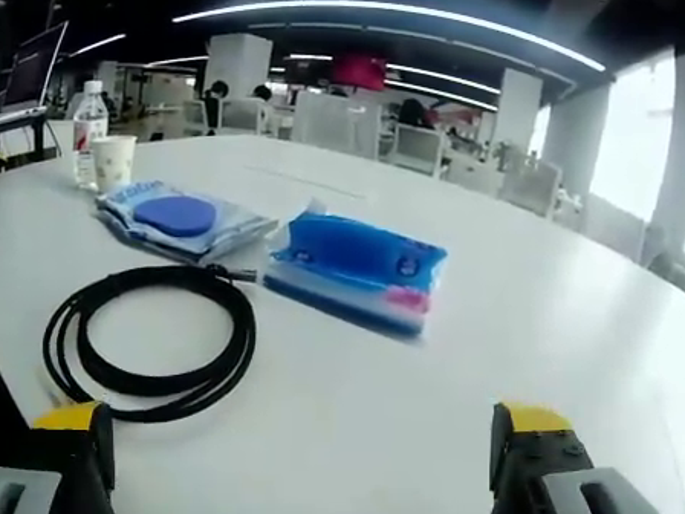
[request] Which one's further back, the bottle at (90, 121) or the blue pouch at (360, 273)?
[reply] The bottle.
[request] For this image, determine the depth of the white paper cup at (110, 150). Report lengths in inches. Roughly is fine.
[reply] About 15 in.
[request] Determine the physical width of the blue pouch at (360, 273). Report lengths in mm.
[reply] About 74 mm.
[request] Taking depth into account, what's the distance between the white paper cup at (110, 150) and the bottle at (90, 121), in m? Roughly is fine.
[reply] About 0.08 m.
